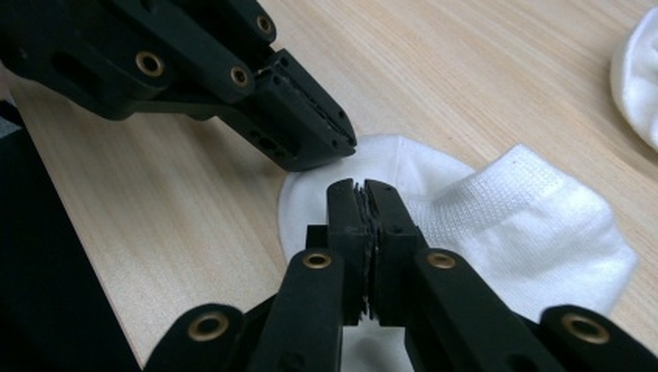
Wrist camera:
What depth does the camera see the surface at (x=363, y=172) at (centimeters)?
I'd estimate 12.0 cm.

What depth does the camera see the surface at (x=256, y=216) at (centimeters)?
I'd estimate 12.0 cm.

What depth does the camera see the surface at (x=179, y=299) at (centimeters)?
I'd estimate 10.6 cm.

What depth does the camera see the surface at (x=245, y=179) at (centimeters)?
I'd estimate 12.6 cm.

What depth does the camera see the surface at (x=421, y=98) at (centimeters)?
I'd estimate 14.6 cm.

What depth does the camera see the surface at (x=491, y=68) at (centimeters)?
I'd estimate 15.5 cm.

